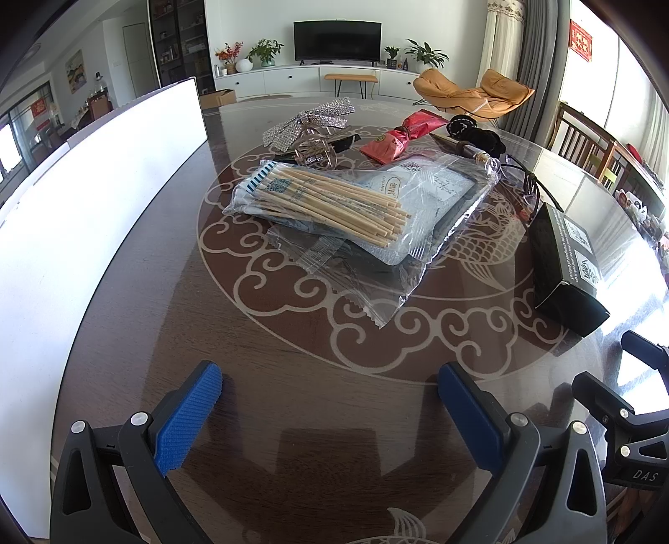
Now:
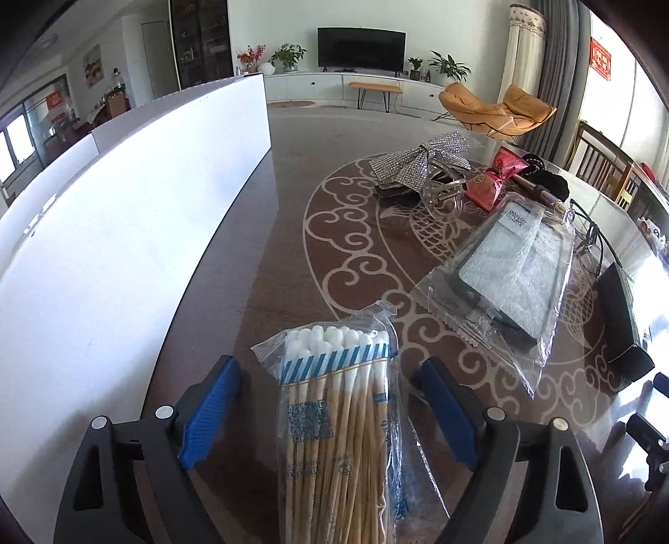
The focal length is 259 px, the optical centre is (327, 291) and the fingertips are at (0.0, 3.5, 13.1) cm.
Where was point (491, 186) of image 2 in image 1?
[391, 143]
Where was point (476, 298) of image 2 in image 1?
[318, 229]
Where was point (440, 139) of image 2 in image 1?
[325, 106]
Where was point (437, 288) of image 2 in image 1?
[288, 227]
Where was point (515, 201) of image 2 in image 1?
[423, 154]
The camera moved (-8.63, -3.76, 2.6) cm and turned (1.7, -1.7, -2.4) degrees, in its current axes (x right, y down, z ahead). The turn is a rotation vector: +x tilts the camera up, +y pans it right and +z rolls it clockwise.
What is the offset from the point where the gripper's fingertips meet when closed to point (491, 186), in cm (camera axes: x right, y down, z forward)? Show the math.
Match in image 1: (391, 143)
Lens distortion: too large to triangulate
Depth ≈ 20.3 cm
Right of the camera ≈ 16.2 cm
Down from the camera ≈ -10.3 cm
From the fingertips = (right, down, depth) − fingertips = (16.2, -10.3, 20.3) − (0.0, 3.5, 13.1) = (16.2, -13.8, 7.2) cm
Is that point where the fingertips would close? no
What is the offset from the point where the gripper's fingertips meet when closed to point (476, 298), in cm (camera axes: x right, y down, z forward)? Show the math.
Match in image 1: (318, 229)
Lens distortion: too large to triangulate
Depth ≈ 13.8 cm
Right of the camera ≈ 9.0 cm
Down from the camera ≈ 0.5 cm
From the fingertips = (right, down, depth) − fingertips = (9.0, 0.5, 13.8) − (0.0, 3.5, 13.1) = (9.0, -3.0, 0.7) cm
Is that point where the fingertips would close? no
